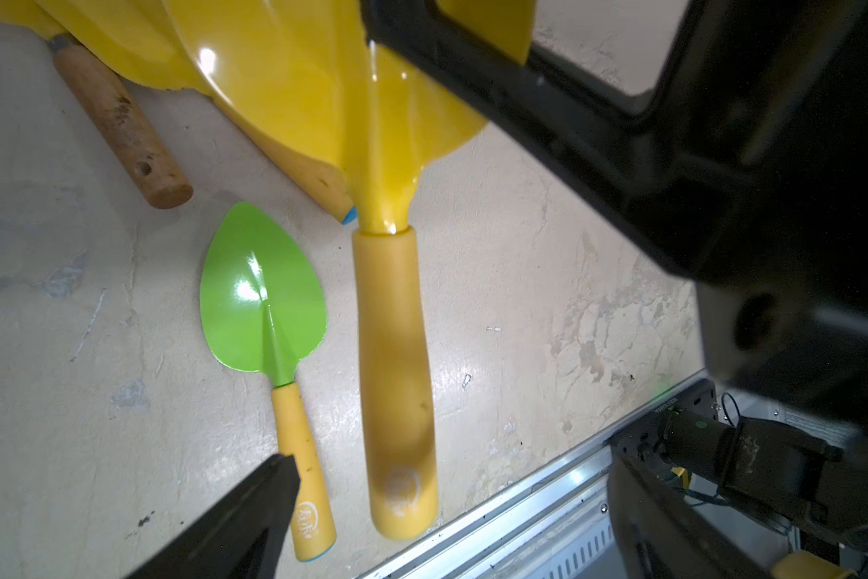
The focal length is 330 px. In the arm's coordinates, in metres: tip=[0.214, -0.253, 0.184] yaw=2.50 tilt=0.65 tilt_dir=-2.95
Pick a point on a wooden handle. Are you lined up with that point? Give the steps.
Wooden handle: pixel (138, 147)
Going straight down, the gripper lands at: (350, 356)
Gap right in the picture ≈ -0.110 m
Gap up in the picture ≈ 0.115 m
Picture right, in the arm's axes = (cos(yaw), sin(yaw)) = (cos(2.50), sin(2.50)) = (-0.801, 0.598)
Picture up, in the arm's axes = (-sin(yaw), cos(yaw)) = (-0.598, -0.801)
Move = gap right × picture right + gap up × picture up = -0.110 × (-0.801, 0.598) + 0.115 × (-0.598, -0.801) = (0.019, -0.158) m
Goal = tip + move = (0.214, -0.253) + (0.019, -0.158) = (0.233, -0.411) m
Length of the move = √(0.019² + (-0.158)²) = 0.159 m
Lined up (within 0.02 m)? 0.159 ≥ 0.02, so no
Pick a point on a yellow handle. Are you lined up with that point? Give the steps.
Yellow handle: pixel (311, 524)
Going straight down, the gripper lands at: (350, 356)
Gap right in the picture ≈ -0.030 m
Gap up in the picture ≈ -0.089 m
Picture right, in the arm's axes = (cos(yaw), sin(yaw)) = (cos(2.50), sin(2.50)) = (-0.801, 0.598)
Picture up, in the arm's axes = (-sin(yaw), cos(yaw)) = (-0.598, -0.801)
Move = gap right × picture right + gap up × picture up = -0.030 × (-0.801, 0.598) + (-0.089) × (-0.598, -0.801) = (0.077, 0.053) m
Goal = tip + move = (0.214, -0.253) + (0.077, 0.053) = (0.291, -0.200) m
Length of the move = √(0.077² + 0.053²) = 0.093 m
Lined up (within 0.02 m)? 0.093 ≥ 0.02, so no
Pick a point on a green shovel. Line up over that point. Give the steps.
Green shovel: pixel (262, 302)
Going straight down, the gripper lands at: (350, 356)
Gap right in the picture ≈ -0.057 m
Gap up in the picture ≈ 0.039 m
Picture right, in the arm's axes = (cos(yaw), sin(yaw)) = (cos(2.50), sin(2.50)) = (-0.801, 0.598)
Picture up, in the arm's axes = (-sin(yaw), cos(yaw)) = (-0.598, -0.801)
Move = gap right × picture right + gap up × picture up = -0.057 × (-0.801, 0.598) + 0.039 × (-0.598, -0.801) = (0.022, -0.065) m
Goal = tip + move = (0.214, -0.253) + (0.022, -0.065) = (0.236, -0.318) m
Length of the move = √(0.022² + (-0.065)²) = 0.069 m
Already lined up (within 0.02 m)? 0.069 ≥ 0.02, so no
